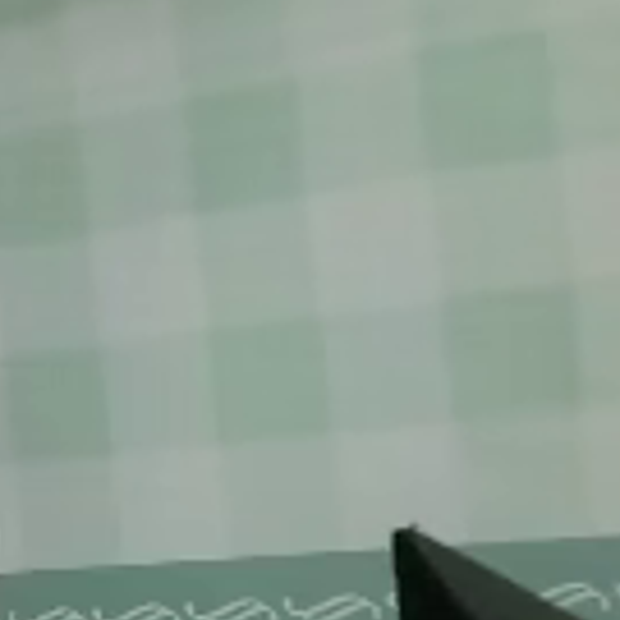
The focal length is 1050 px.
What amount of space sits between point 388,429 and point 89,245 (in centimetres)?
12.5

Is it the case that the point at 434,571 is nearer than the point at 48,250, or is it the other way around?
the point at 434,571

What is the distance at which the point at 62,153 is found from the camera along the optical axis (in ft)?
1.246

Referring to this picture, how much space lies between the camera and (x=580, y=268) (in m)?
0.348

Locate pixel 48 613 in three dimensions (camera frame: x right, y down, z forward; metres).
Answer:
(-0.097, 0.113, 0.381)

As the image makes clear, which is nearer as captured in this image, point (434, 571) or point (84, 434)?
point (434, 571)

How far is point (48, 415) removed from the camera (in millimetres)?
381

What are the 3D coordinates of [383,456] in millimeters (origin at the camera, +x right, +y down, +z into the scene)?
(25, 50, 358)

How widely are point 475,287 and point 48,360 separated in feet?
0.507

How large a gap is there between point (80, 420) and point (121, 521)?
0.040m

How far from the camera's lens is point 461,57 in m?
0.354

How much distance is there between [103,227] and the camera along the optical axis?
37.7cm

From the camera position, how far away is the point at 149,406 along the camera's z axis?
374mm

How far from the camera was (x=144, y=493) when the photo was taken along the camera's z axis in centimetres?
37.4

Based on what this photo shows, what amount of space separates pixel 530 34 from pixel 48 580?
253 mm

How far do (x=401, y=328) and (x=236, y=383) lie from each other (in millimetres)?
60

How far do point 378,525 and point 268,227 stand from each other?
109 millimetres

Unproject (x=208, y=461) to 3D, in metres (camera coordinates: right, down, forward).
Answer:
(-0.036, 0.054, 0.370)

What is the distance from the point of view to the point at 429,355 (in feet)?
1.168

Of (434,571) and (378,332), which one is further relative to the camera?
(378,332)

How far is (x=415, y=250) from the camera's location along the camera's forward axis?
0.357 metres
